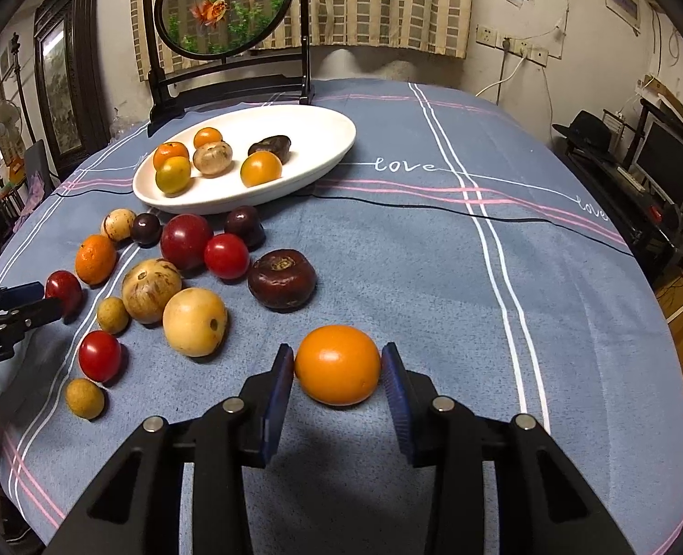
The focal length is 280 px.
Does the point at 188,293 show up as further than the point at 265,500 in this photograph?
Yes

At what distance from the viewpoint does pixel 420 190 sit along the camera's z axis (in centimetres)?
24.2

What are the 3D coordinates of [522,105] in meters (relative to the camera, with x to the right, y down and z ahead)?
(0.778, -0.744, 0.856)

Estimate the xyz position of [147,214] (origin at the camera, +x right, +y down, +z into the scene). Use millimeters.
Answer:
(-172, -57, 203)

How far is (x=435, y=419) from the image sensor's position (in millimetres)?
71

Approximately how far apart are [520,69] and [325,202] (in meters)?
1.22

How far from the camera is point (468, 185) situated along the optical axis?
9.61 inches

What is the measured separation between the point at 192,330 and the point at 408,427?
11.1 centimetres

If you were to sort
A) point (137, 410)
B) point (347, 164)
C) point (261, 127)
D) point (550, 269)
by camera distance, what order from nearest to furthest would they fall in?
point (137, 410) < point (550, 269) < point (347, 164) < point (261, 127)

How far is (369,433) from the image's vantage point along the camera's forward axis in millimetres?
117

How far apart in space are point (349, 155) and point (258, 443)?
292mm

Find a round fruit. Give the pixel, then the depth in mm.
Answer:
(338,365), 107 mm

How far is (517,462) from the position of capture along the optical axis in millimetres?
49

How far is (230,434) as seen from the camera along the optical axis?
0.06 m

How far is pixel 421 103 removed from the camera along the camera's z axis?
42.3 centimetres

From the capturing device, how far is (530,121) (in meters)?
0.90

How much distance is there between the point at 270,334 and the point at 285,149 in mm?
201

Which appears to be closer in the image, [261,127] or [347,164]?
[347,164]
